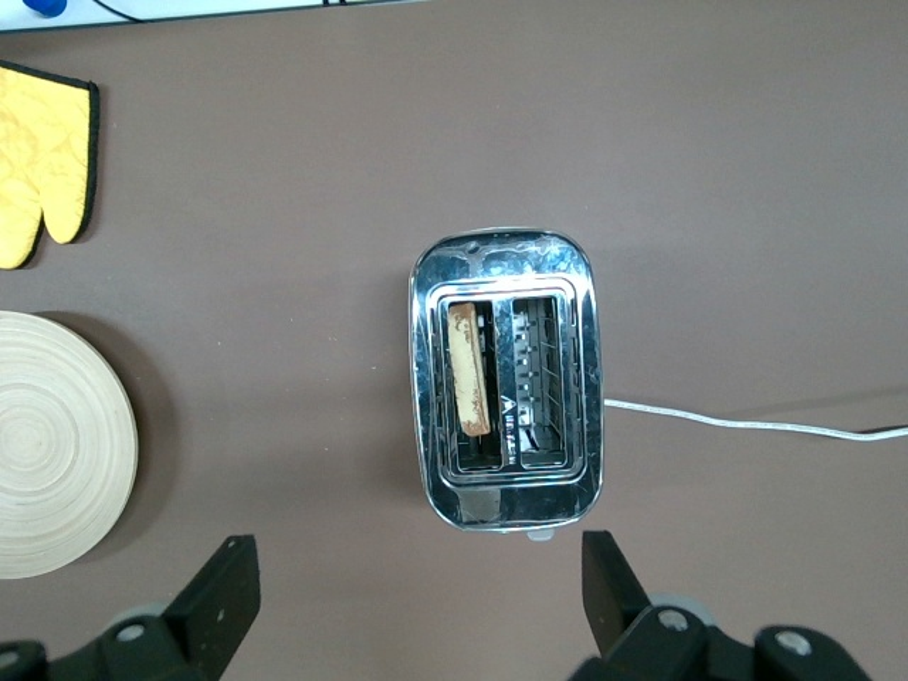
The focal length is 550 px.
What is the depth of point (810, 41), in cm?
59.6
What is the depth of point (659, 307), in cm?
61.7
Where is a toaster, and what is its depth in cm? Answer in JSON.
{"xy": [504, 498], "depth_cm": 45.1}
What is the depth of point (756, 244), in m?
0.610
